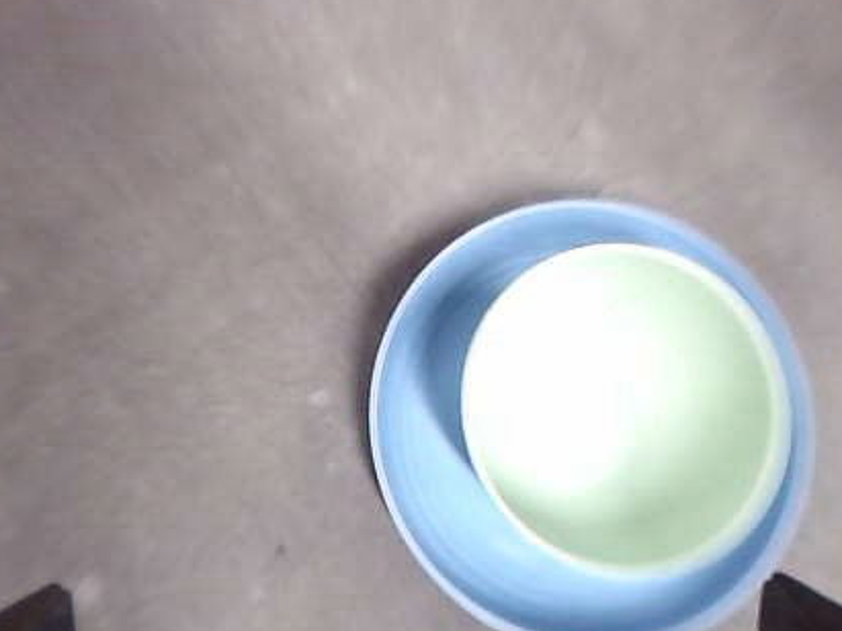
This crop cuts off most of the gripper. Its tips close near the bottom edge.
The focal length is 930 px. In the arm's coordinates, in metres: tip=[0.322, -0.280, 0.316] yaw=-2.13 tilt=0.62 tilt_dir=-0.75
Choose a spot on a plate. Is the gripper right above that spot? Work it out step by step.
Plate: at (427, 423)
Where the gripper would land: (338, 616)
Error right in the image ≈ 0.038 m
Error up in the image ≈ 0.085 m
Image right, in the arm's axes = (cos(yaw), sin(yaw)) = (cos(-2.13), sin(-2.13)) = (-0.531, -0.848)
Image up, in the arm's axes = (-sin(yaw), cos(yaw)) = (0.848, -0.531)
Move = error right * image right + error up * image up = 0.038 * (-0.531, -0.848) + 0.085 * (0.848, -0.531) = (0.052, -0.077) m
New position = tip + move = (0.322, -0.280) + (0.052, -0.077) = (0.374, -0.357) m
Length of the move = sqrt(0.052^2 + (-0.077)^2) = 0.093 m
Lined up (within 0.02 m)? 0.093 >= 0.02, so no
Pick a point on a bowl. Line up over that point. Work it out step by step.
Bowl: at (629, 408)
Where the gripper would land: (338, 616)
Error right in the image ≈ 0.135 m
Error up in the image ≈ 0.094 m
Image right, in the arm's axes = (cos(yaw), sin(yaw)) = (cos(-2.13), sin(-2.13)) = (-0.531, -0.848)
Image up, in the arm's axes = (-sin(yaw), cos(yaw)) = (0.848, -0.531)
Move = error right * image right + error up * image up = 0.135 * (-0.531, -0.848) + 0.094 * (0.848, -0.531) = (0.008, -0.164) m
New position = tip + move = (0.322, -0.280) + (0.008, -0.164) = (0.330, -0.444) m
Length of the move = sqrt(0.008^2 + (-0.164)^2) = 0.164 m
Lined up before moving (within 0.02 m)? 0.164 >= 0.02, so no
